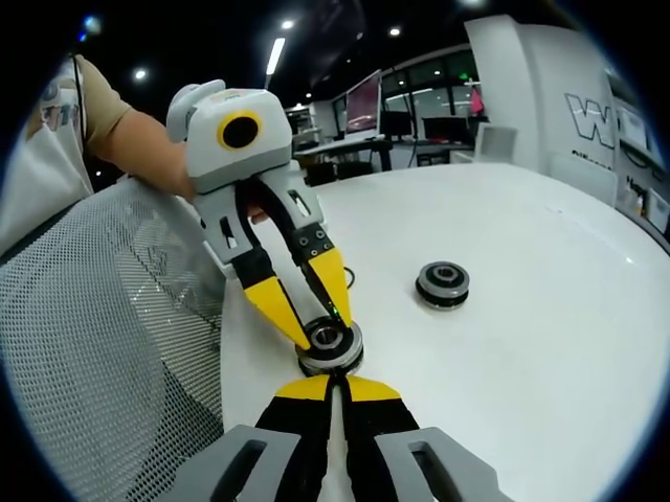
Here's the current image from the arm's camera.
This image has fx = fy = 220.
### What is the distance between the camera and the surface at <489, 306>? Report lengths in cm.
14.3 centimetres

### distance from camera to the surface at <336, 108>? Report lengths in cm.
399.4 centimetres

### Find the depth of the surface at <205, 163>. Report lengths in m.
0.111 metres

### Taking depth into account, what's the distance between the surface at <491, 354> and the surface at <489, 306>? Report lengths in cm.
4.6 centimetres

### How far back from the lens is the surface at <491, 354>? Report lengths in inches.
4.3 inches

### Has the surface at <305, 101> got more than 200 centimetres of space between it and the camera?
Yes

